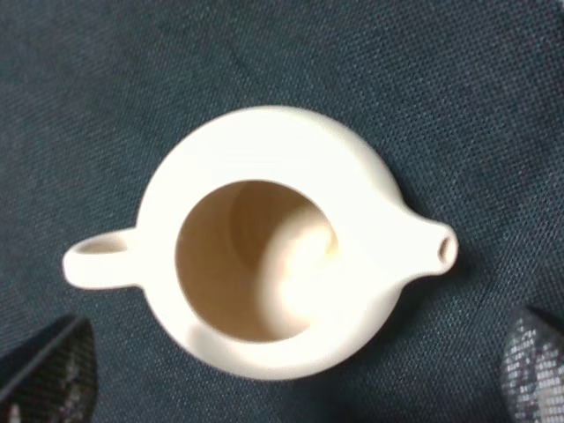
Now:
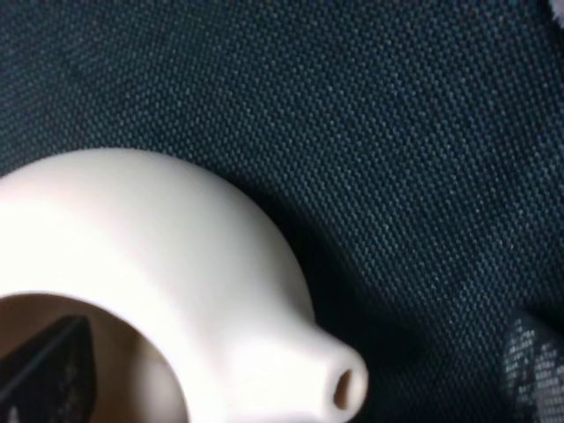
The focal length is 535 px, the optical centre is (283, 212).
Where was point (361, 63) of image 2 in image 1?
[444, 63]
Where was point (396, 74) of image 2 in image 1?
[468, 72]
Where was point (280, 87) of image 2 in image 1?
[385, 77]
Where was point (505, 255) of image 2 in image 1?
[537, 206]
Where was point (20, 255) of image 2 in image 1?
[245, 155]
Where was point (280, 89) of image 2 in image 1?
[385, 78]
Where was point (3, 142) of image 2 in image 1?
[180, 108]
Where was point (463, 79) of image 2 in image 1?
[514, 78]
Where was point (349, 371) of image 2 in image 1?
[447, 238]
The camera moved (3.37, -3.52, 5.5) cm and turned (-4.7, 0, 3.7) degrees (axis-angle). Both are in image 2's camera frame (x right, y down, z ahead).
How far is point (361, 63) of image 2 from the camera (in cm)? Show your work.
Same point in image 1: (444, 63)
Lens distortion: small
With the camera's turn undone = (444, 63) rotated by (4.7, 0, -3.7) degrees = (437, 4)
Shift in x = 437 - 361 = 76 px
Pixels from centre = 437 - 283 = 154 px
Depth = (focal length · move right - pixels from centre · move ahead) / shift = (535 · 3.37 - 154 · 5.5) / 76 = (1802.95 - 847) / 76 = 955.95 / 76 = 12.6 cm
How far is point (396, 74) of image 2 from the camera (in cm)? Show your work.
Same point in image 1: (468, 72)
Lens distortion: small
With the camera's turn undone = (468, 72) rotated by (4.7, 0, -3.7) degrees = (462, 12)
Shift in x = 462 - 396 = 66 px
Pixels from centre = 462 - 283 = 179 px
Depth = (focal length · move right - pixels from centre · move ahead) / shift = (535 · 3.37 - 179 · 5.5) / 66 = (1802.95 - 984.5) / 66 = 818.45 / 66 = 12.4 cm
